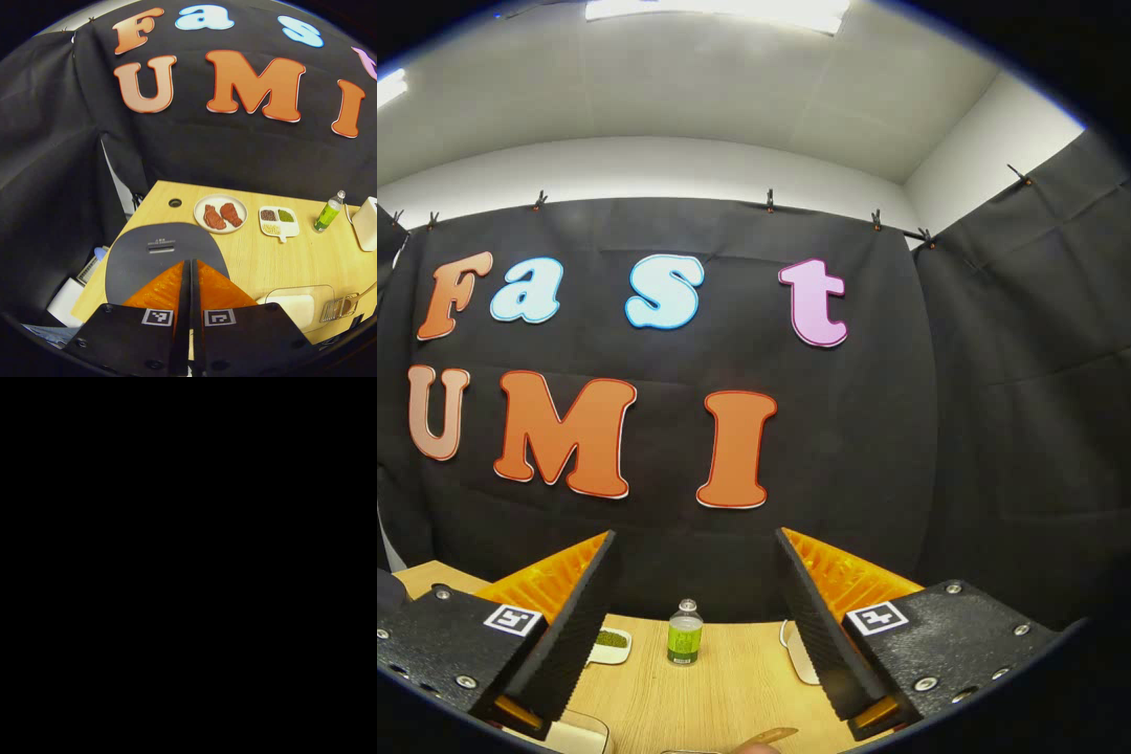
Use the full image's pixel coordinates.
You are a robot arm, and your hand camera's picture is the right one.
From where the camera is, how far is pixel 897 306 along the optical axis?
1.001m

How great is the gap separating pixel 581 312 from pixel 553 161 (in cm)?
214.0

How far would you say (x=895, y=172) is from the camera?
8.626ft

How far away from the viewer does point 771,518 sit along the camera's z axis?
72.6 centimetres

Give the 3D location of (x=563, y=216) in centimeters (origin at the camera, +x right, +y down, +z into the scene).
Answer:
(-59.1, -61.2, 85.2)

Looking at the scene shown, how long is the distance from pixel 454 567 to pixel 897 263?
1.853 metres

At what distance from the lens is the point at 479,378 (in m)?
0.674

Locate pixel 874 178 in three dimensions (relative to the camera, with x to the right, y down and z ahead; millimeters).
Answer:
(1309, -2209, 2643)

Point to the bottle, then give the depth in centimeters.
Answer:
(686,633), 40.8 centimeters

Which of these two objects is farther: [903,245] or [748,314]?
[903,245]

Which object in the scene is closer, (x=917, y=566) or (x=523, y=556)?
(x=523, y=556)

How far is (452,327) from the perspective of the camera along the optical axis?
2.258ft

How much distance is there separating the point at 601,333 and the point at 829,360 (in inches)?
23.12

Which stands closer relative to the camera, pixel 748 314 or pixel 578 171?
pixel 748 314

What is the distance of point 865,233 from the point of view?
3.634 ft

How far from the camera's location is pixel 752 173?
2.122 m

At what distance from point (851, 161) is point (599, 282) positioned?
3.069 meters

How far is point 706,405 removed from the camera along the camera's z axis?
0.772 meters
